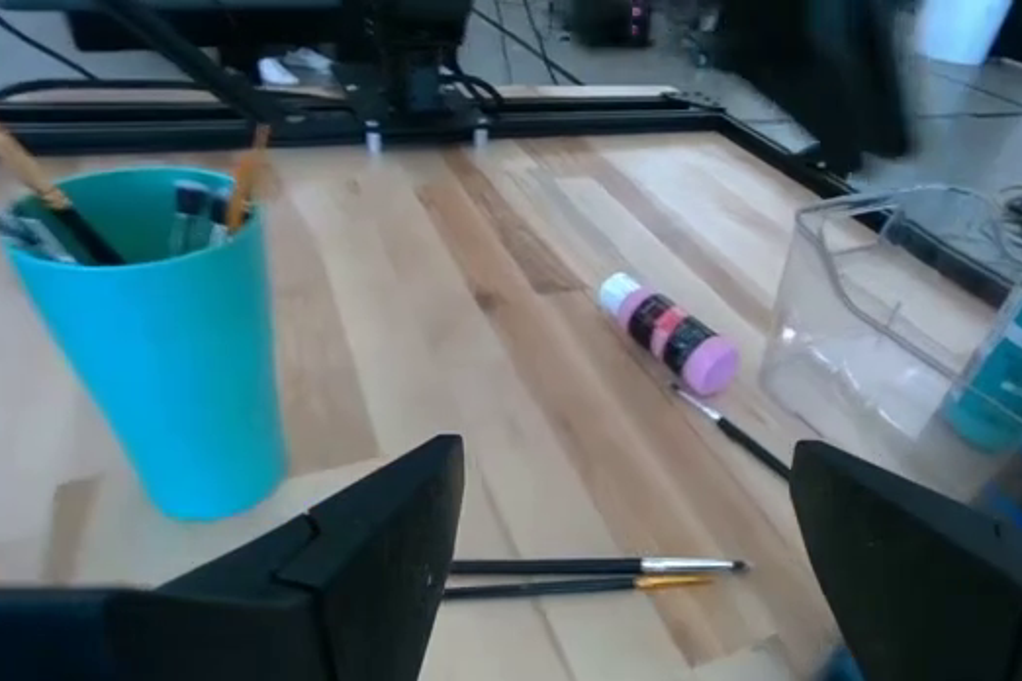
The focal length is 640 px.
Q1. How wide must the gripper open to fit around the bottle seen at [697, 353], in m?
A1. 0.032m

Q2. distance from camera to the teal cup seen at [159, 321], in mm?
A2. 206mm

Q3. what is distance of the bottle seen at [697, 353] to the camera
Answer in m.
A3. 0.364m

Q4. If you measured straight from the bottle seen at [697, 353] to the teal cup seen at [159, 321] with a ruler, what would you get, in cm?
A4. 26.1cm

